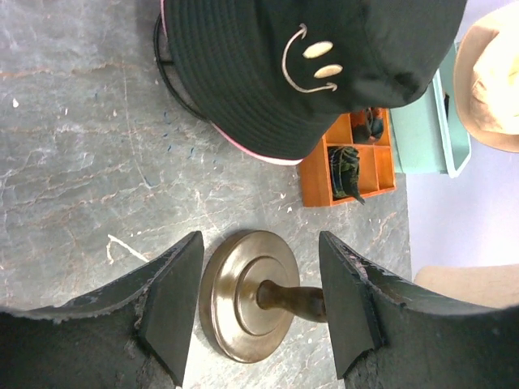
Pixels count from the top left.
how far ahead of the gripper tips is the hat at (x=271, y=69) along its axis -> Approximately 14.5 cm.
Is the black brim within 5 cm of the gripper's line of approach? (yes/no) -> Yes.
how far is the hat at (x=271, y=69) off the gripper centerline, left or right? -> Right: 0.9 cm.
